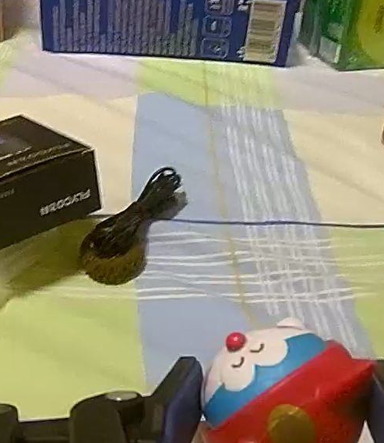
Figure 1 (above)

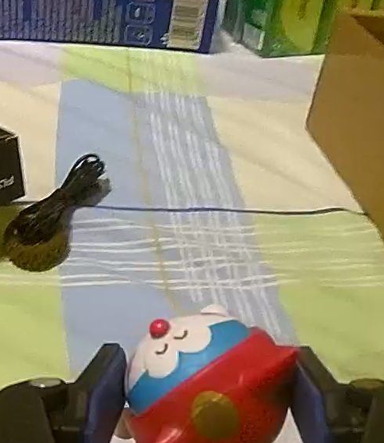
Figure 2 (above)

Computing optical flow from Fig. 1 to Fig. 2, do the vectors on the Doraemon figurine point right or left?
left
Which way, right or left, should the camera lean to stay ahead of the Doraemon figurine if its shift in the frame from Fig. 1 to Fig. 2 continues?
left
